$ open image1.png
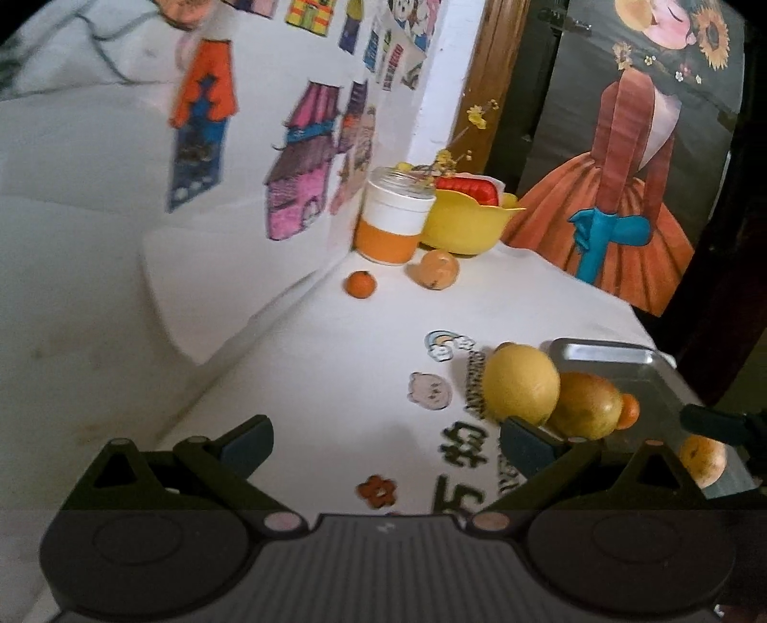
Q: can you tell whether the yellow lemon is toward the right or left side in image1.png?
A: right
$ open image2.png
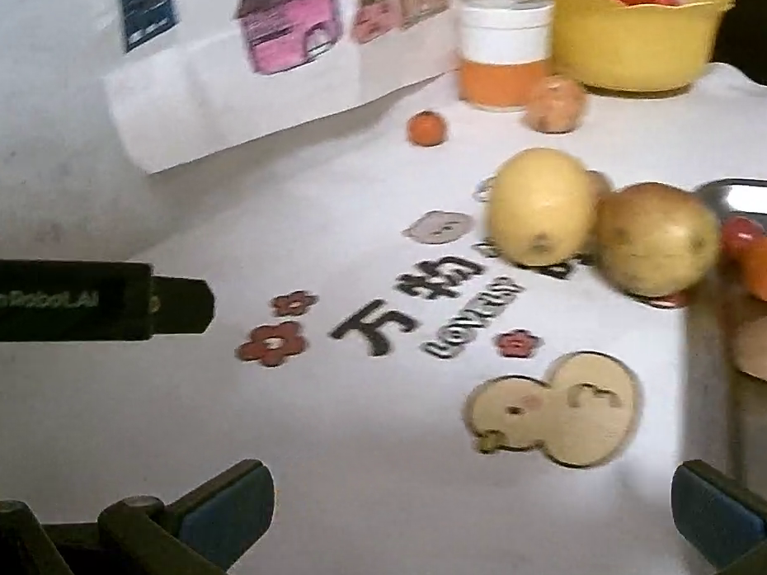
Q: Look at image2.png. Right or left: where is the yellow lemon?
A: right
